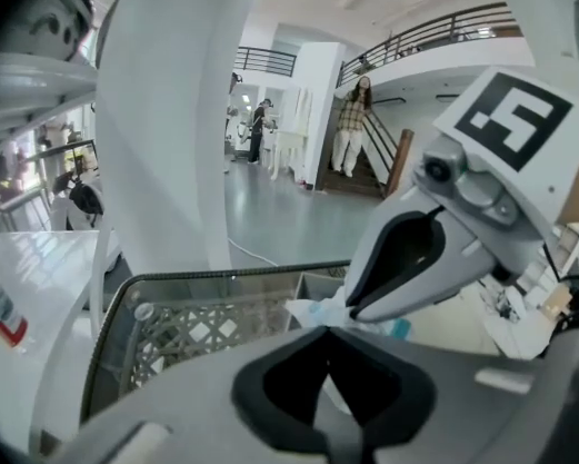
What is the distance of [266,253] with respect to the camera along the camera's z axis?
1.035 meters

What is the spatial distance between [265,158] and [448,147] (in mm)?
3733

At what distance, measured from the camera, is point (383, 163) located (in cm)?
284.9

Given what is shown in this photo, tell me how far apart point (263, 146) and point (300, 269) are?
376.4 centimetres

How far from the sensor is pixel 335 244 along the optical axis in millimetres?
1227

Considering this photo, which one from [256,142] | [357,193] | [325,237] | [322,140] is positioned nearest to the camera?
[325,237]

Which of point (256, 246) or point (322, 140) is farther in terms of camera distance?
point (322, 140)

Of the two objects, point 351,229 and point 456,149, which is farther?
point 351,229

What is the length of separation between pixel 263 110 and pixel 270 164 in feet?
4.673

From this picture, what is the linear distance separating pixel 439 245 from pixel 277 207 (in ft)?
5.424

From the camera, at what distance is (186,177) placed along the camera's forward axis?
0.936 ft

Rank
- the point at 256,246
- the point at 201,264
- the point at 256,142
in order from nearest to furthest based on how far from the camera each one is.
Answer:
the point at 201,264 < the point at 256,246 < the point at 256,142

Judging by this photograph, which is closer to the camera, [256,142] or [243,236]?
[243,236]

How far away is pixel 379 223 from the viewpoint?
129 millimetres

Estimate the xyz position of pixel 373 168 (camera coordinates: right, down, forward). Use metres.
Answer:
(1.786, -1.422, 3.253)

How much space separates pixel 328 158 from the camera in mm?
2266

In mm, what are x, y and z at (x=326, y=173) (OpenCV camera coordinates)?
(570, -961, 2599)

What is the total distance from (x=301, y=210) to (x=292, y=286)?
142.1 centimetres

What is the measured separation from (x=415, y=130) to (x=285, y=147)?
326.9 cm

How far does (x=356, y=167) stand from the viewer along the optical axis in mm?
2935

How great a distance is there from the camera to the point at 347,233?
140.6cm

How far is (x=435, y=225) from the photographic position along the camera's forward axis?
3.54 inches

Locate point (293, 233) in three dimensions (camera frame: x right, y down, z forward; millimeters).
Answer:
(34, 8, 1290)
